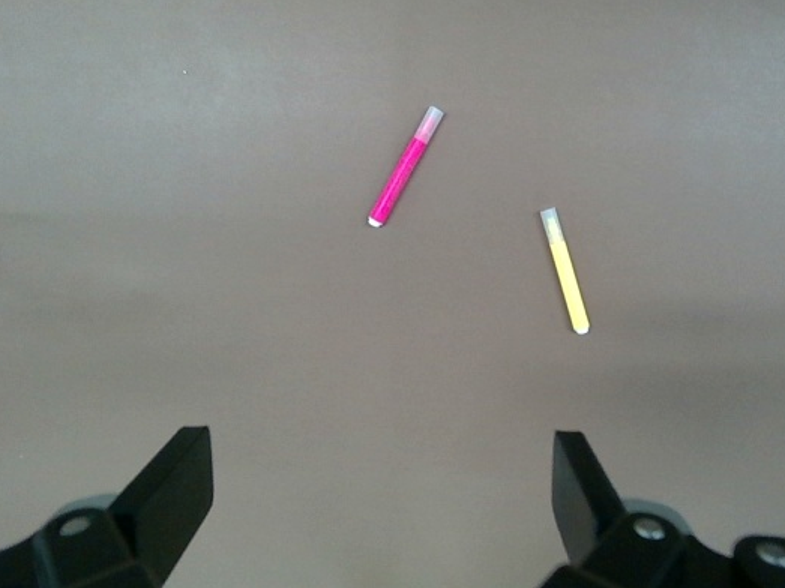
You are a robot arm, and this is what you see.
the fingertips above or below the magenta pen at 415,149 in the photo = below
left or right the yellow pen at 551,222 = right
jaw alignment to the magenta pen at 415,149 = 0.3 cm to the right / 9.4 cm up
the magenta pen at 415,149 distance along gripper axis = 42.8 cm
